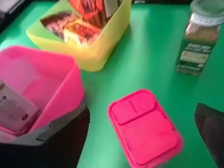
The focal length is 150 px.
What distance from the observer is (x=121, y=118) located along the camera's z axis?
132 mm

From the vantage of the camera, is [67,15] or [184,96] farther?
[67,15]

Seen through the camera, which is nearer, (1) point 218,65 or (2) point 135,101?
(2) point 135,101

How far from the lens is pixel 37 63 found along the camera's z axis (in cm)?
25.7

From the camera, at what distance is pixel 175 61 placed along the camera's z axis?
27.0 centimetres

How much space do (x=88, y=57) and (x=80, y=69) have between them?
0.185 ft

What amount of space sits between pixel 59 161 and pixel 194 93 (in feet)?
0.731

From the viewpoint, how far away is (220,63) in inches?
9.96

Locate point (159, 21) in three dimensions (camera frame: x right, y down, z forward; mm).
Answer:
(114, -149, 351)

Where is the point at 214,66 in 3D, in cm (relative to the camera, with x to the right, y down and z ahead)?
(18.3, -3.1, 25.1)

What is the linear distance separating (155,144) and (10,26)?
1.531 ft

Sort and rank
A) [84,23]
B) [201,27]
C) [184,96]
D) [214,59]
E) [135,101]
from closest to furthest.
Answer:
[135,101]
[201,27]
[184,96]
[214,59]
[84,23]

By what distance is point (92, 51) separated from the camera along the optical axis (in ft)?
0.750

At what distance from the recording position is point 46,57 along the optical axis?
232 mm

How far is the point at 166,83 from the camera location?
248mm

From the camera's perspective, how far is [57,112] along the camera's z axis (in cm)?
19.2

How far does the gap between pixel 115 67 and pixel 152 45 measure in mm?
93
